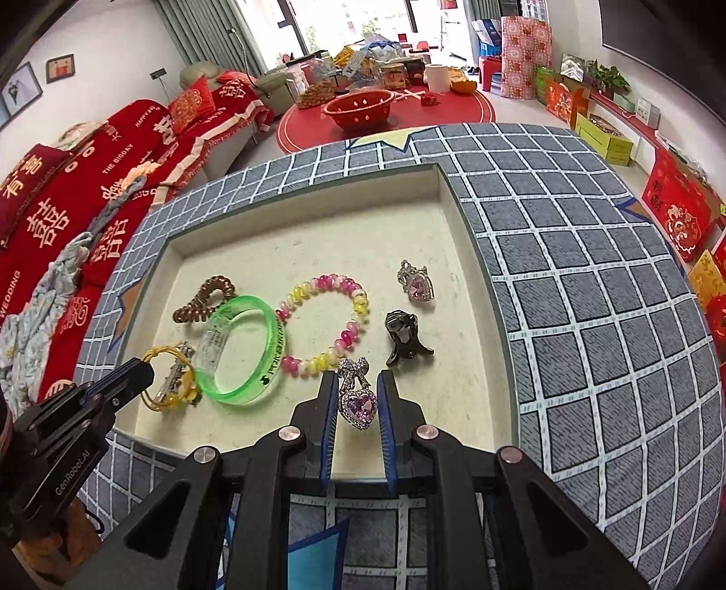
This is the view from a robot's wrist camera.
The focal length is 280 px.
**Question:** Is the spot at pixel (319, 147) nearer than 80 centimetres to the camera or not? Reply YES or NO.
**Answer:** YES

